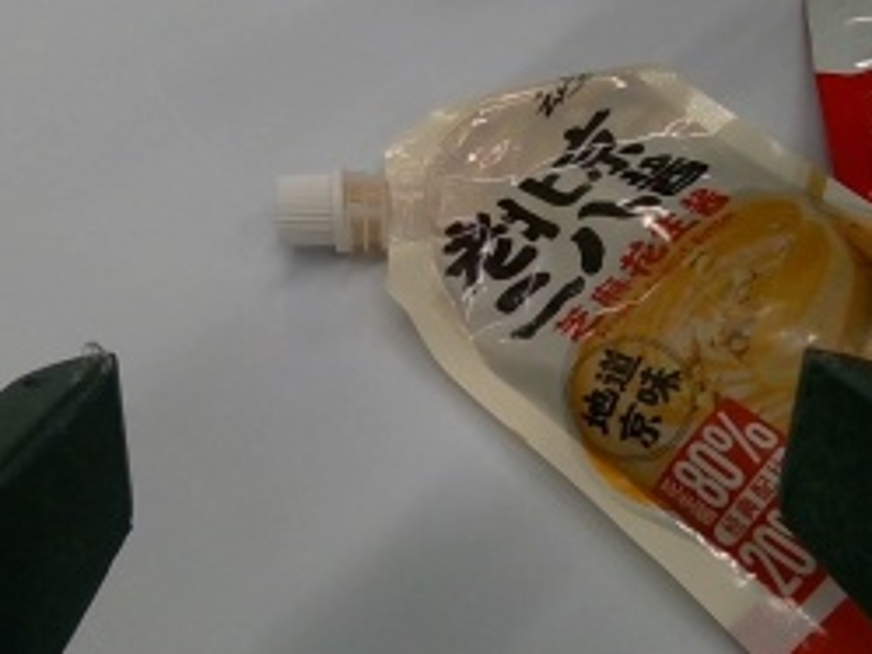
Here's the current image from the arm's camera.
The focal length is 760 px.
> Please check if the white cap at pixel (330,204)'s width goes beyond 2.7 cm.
no
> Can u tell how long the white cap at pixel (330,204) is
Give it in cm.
2.5
